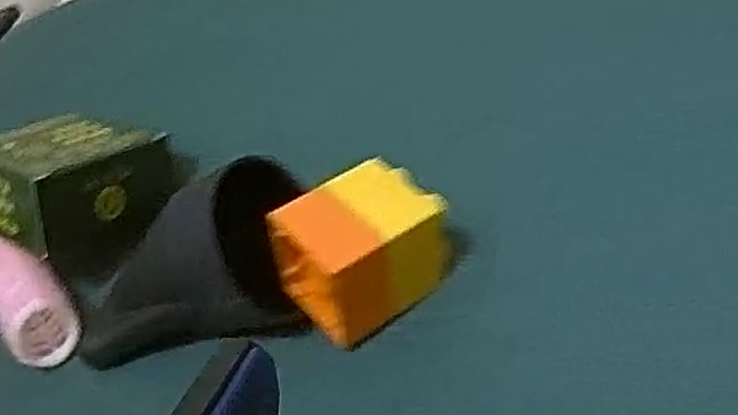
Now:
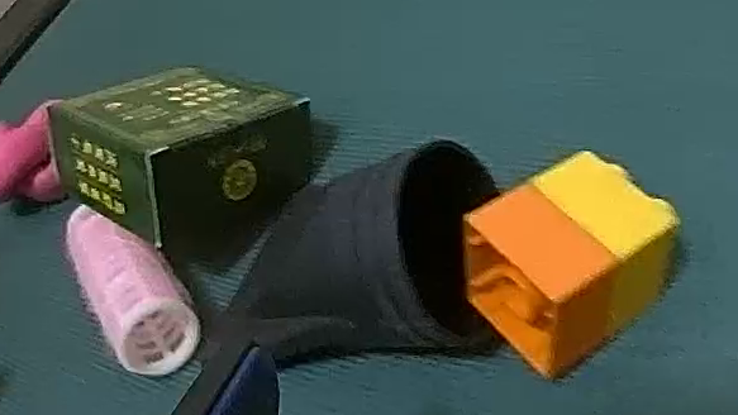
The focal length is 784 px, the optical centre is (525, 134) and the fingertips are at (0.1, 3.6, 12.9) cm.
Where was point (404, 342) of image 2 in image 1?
[234, 324]
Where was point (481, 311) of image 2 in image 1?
[292, 296]
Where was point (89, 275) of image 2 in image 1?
out of view
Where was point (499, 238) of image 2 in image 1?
[298, 231]
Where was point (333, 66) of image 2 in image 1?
[204, 108]
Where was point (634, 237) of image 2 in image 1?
[403, 224]
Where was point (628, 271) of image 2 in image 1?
[399, 252]
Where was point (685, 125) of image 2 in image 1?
[489, 136]
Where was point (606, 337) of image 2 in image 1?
[397, 312]
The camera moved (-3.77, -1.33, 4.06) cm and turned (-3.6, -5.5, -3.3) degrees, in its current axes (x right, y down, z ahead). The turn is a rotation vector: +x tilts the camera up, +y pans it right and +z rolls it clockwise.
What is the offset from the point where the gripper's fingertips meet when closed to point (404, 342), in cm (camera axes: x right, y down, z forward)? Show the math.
In image 1: (234, 324)
Lens distortion: too large to triangulate
Depth by eye ≈ 18.5 cm
Right of the camera ≈ -3.0 cm
Down from the camera ≈ 5.1 cm
Offset = (right, down, depth) − fingertips = (-3.0, 5.1, 18.5) − (0.1, 3.6, 12.9) = (-3.1, 1.5, 5.6) cm
Would closing now pinch that exact spot? no
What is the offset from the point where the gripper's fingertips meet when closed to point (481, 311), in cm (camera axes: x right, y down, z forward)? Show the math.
In image 1: (292, 296)
Lens distortion: too large to triangulate
Depth by eye ≈ 18.8 cm
Right of the camera = (x − centre x) × depth / focal length = (481 − 525) × 18.8 / 784 = -1.1 cm
Down from the camera = (y − centre y) × depth / focal length = (311 − 134) × 18.8 / 784 = 4.2 cm
Offset = (right, down, depth) − fingertips = (-1.1, 4.2, 18.8) − (0.1, 3.6, 12.9) = (-1.2, 0.6, 5.9) cm
Would closing now pinch that exact spot? no
